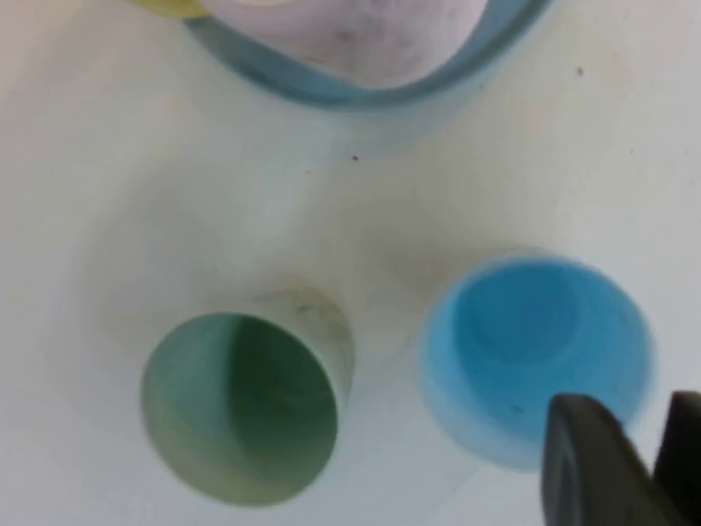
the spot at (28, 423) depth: 15.8 in.
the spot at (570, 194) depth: 12.2 in.
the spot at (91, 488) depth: 15.8 in.
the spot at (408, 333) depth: 13.4 in.
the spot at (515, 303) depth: 12.8 in.
